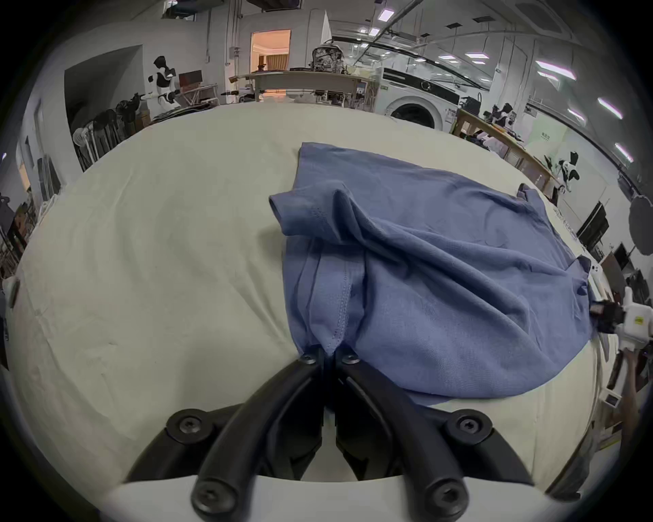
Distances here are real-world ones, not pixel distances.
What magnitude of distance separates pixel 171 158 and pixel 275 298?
0.304 meters

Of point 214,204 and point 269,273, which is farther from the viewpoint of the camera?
point 214,204

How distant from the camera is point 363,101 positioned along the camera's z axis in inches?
42.49

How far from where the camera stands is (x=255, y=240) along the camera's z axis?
0.438 ft

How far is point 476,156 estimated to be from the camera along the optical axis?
19.55 inches

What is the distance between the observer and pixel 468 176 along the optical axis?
0.306 m

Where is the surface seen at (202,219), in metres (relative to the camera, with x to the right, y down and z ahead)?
(-0.107, -0.037, 0.143)

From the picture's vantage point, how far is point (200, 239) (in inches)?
5.18

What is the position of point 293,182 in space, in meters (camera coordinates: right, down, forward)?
(-0.034, -0.081, 0.186)

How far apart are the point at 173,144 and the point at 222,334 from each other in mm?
391

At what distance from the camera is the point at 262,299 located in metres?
0.111

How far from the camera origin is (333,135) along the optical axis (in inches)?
12.15

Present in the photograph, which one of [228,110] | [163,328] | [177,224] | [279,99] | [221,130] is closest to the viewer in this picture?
[163,328]

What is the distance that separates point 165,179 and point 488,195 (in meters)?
0.460

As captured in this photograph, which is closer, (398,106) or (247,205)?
(247,205)

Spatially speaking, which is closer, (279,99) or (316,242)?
(316,242)

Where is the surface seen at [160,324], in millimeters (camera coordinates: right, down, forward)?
(-108, 41, 91)

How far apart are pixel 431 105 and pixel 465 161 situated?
39.55 inches

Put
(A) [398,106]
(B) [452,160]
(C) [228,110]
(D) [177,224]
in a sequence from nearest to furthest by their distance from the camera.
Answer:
(D) [177,224]
(B) [452,160]
(C) [228,110]
(A) [398,106]

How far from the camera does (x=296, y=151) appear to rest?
240 mm

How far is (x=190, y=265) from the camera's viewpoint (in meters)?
0.120

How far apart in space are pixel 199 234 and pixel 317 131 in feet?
1.004

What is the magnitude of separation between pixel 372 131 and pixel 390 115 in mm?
1014
